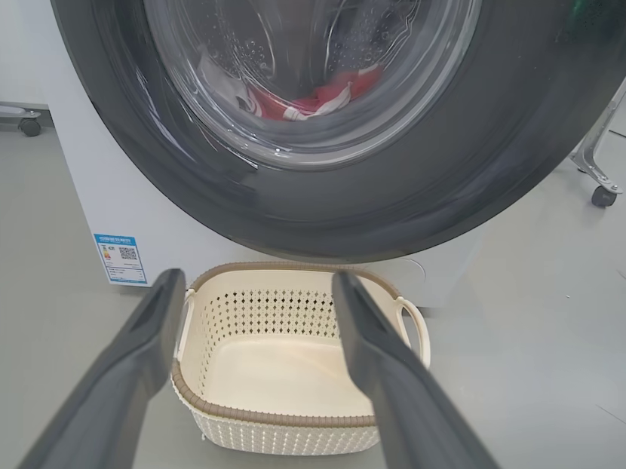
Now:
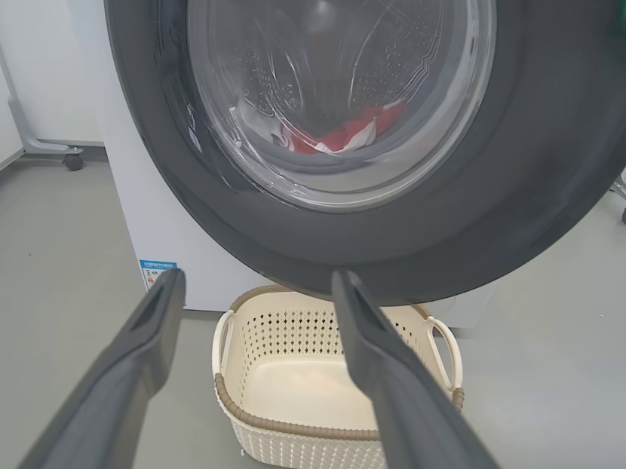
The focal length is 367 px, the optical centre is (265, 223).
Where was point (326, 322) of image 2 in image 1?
[294, 302]
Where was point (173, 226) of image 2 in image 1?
[130, 198]
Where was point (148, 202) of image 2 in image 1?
[102, 171]
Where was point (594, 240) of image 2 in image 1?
[563, 221]
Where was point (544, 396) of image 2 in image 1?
[509, 375]
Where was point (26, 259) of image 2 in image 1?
out of view
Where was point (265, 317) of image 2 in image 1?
[229, 296]
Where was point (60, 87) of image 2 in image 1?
[13, 43]
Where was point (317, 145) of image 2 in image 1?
[287, 110]
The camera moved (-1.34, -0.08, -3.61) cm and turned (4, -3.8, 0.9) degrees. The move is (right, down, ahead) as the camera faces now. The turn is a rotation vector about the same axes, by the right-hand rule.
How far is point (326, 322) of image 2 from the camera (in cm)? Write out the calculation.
Match in image 1: (294, 302)
Lens distortion: small
Corrected for the turn = (294, 302) rotated by (-4, 3.8, -0.9) degrees = (321, 329)
Parallax in y = 329 - 322 = 7 px, too small to triangulate
Depth by eye ≈ 54.3 cm
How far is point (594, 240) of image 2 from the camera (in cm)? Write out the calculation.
Match in image 1: (563, 221)
Lens distortion: too large to triangulate
Depth by eye ≈ 82.3 cm
